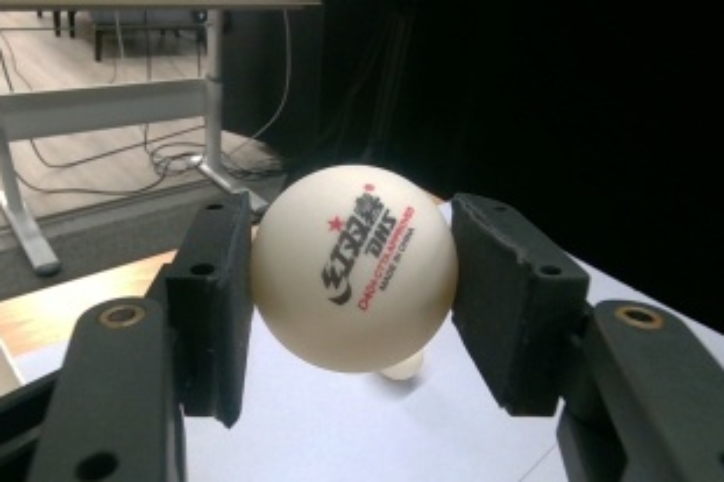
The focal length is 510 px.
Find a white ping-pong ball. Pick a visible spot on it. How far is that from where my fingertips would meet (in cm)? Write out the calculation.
Where the fingertips would meet: pixel (340, 256), depth ≈ 10.8 cm
White ping-pong ball: pixel (355, 268), depth ≈ 10.0 cm
Ahead = object depth − fingertip depth = 10.0 − 10.8 = -0.8 cm
Right of the fingertips ≈ 0.3 cm
Down from the fingertips ≈ 0.3 cm
Distance = √(ahead² + right² + down²) = √((-0.8)² + 0.3² + 0.3²) = 0.9 cm
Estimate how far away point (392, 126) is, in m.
1.648
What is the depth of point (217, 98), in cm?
200.9
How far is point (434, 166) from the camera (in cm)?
168.5
